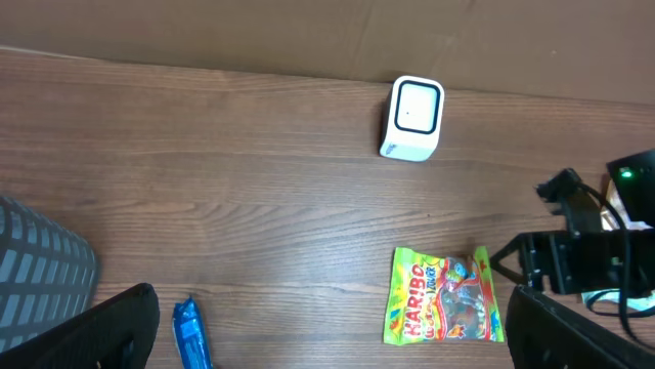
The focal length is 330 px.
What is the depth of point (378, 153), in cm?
60.0
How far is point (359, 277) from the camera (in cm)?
52.4
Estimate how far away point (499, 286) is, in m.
0.55
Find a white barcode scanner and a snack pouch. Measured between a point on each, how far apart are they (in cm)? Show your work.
White barcode scanner: at (417, 95), depth: about 55.1 cm
Snack pouch: at (442, 306), depth: about 51.4 cm
Gap across the image: about 33.8 cm
Depth gap = 55.1 - 51.4 = 3.7 cm
Total distance = sqrt(gap across the image^2 + depth gap^2) = sqrt(33.8^2 + 3.7^2) = 34.0 cm
